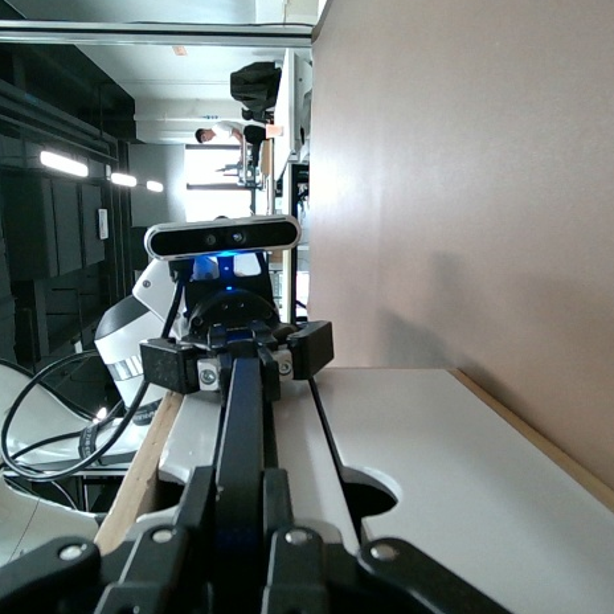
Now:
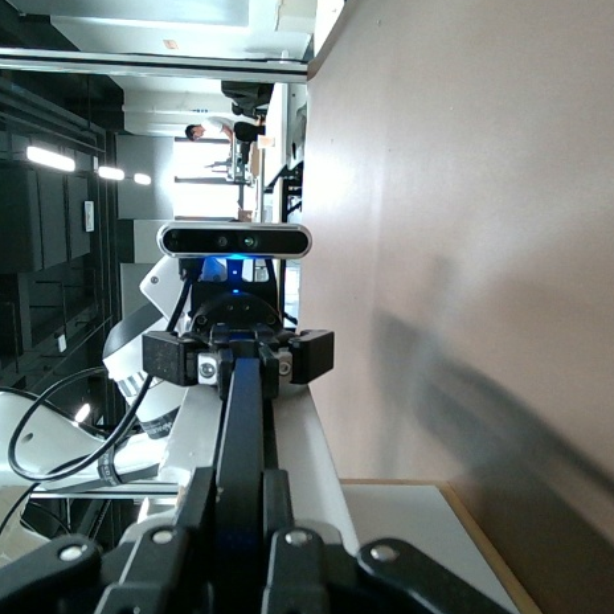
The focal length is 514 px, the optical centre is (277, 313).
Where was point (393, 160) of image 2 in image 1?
[393, 61]
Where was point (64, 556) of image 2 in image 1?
on the gripper
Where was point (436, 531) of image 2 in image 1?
[442, 380]
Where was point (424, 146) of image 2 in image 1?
[421, 23]
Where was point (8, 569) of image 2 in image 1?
on the gripper
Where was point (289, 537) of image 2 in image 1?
on the gripper
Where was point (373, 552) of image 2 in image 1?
on the gripper
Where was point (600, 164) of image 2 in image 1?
out of view
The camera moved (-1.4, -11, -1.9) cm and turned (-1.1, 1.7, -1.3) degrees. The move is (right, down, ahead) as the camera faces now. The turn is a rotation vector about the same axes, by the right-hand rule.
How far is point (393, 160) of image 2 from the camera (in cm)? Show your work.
In image 1: (393, 61)
Lens distortion: small
Corrected for the turn = (393, 61) rotated by (1.1, -1.7, 1.3) degrees = (384, 53)
Disparity in y = 53 - 160 = -107 px
Pixels from centre = 53 - 313 = -260 px
Depth = (focal length * move down - pixels from centre * move ahead) / disparity = (514 * (-11) - (-260) * (-1.9)) / (-107) = (-5654 - 494) / (-107) = -6148 / (-107) = 57.5 cm
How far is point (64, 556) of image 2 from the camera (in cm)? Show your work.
In image 1: it moves with the camera, so can't triangulate
Estimated depth ≈ 10.7 cm
